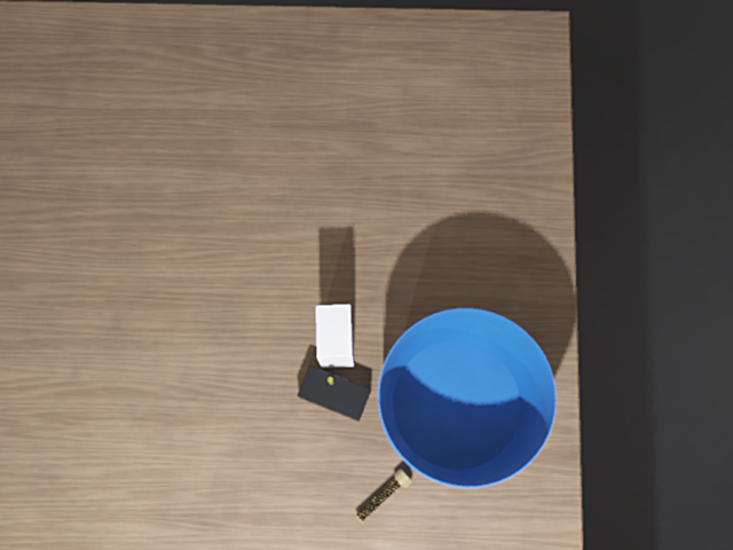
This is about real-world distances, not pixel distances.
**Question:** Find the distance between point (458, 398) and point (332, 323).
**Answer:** 17.3 cm

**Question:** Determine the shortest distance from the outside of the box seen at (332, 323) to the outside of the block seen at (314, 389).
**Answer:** 0.4 cm

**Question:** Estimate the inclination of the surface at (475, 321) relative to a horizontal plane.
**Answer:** 85 degrees

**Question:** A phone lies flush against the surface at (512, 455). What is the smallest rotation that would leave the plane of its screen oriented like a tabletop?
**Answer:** 77 degrees

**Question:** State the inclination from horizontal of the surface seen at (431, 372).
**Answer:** 0 degrees

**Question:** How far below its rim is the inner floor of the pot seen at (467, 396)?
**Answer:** 10.8 cm

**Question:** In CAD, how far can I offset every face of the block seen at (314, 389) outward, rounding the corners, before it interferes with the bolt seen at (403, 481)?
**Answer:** 6.5 cm

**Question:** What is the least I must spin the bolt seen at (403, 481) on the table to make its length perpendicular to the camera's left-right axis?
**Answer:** 50 degrees

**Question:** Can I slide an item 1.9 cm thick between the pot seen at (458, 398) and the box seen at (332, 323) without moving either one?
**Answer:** Yep

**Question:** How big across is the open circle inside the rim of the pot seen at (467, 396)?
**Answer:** 16.7 cm

